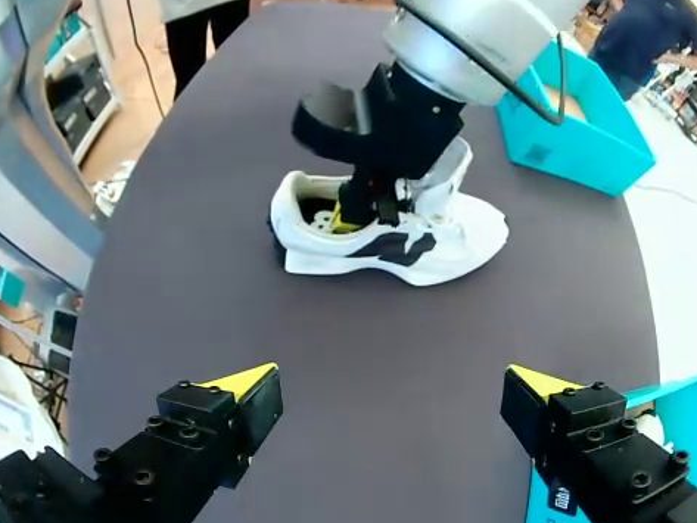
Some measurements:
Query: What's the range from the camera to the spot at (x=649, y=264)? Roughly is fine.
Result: approx. 42 cm
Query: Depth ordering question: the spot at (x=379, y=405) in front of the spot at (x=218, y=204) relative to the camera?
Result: yes
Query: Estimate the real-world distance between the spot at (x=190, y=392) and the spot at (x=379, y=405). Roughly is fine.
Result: approx. 28 cm
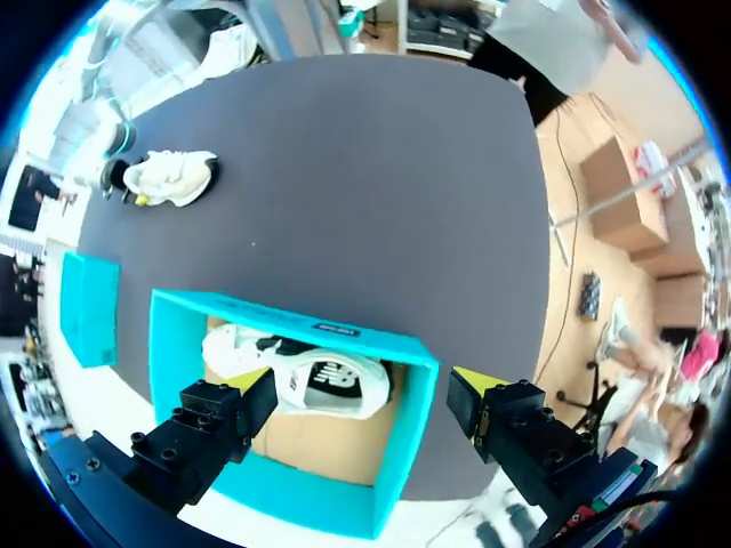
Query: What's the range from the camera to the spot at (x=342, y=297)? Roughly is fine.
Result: approx. 36 cm
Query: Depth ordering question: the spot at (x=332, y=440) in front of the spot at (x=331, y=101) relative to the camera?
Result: yes
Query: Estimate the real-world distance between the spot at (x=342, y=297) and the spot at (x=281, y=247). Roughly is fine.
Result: approx. 13 cm
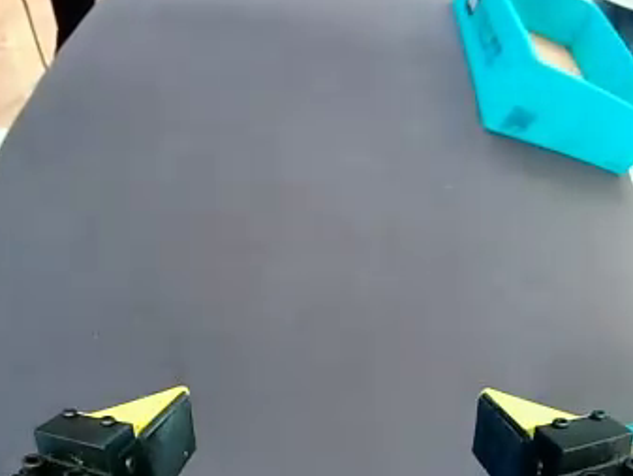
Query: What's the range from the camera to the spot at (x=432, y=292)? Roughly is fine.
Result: approx. 39 cm
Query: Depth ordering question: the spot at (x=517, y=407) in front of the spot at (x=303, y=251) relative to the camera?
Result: yes
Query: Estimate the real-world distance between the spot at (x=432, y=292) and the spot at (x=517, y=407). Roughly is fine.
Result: approx. 31 cm
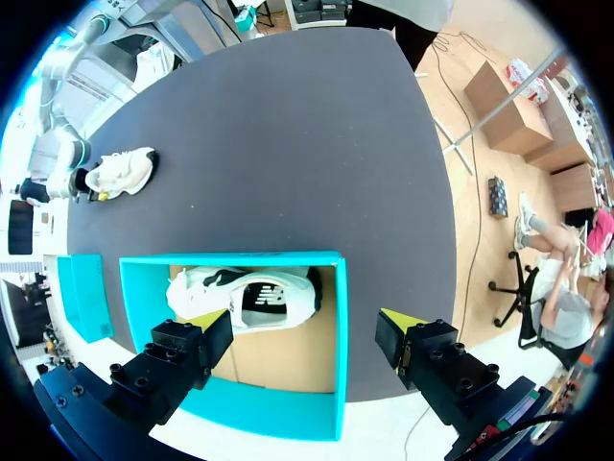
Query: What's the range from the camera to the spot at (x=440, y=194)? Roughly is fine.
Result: approx. 32 cm
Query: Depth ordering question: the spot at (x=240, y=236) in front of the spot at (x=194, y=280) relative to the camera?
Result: no
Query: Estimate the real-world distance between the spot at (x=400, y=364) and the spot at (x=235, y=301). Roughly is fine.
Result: approx. 22 cm
